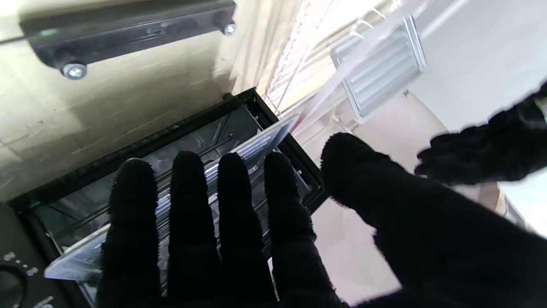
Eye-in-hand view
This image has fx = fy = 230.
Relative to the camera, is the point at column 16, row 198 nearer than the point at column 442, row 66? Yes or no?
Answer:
yes
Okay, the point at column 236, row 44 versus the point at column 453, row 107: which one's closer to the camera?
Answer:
the point at column 236, row 44
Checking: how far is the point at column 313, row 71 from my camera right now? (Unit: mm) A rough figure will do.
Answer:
460 mm
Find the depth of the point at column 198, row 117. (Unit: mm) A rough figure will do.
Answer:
261 mm
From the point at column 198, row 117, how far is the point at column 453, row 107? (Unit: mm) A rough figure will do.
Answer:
1008 mm
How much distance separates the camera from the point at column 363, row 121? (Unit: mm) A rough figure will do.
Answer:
438 mm
